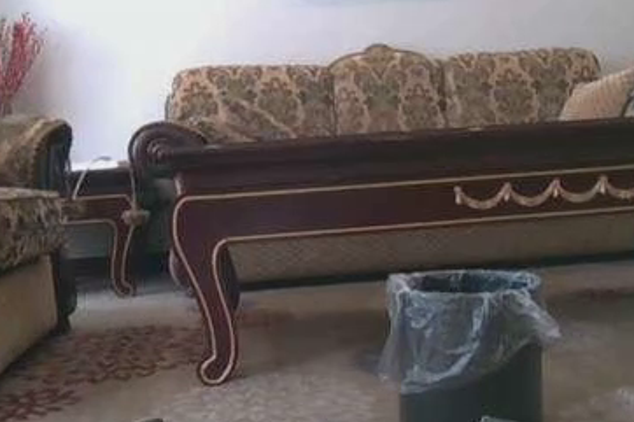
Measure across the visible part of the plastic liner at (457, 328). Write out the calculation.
True span: about 22.0 cm
Endpoints: (390, 335), (554, 320)
Span in the image = sqrt((554 - 390)^2 + (335 - 320)^2) = 165 px
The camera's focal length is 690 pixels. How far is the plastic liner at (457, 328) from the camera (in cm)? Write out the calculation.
Distance = focal length * true span / span in the image = 690 * 22.0 / 165 = 92.0 cm
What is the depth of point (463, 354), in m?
0.939
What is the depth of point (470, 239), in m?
2.570
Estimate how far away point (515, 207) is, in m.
1.473
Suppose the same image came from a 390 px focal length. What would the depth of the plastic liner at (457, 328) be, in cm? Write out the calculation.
Distance = focal length * true span / span in the image = 390 * 22.0 / 165 = 52.0 cm
